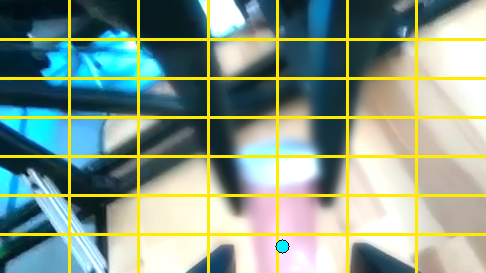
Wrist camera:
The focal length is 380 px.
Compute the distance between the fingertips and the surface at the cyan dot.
16 mm
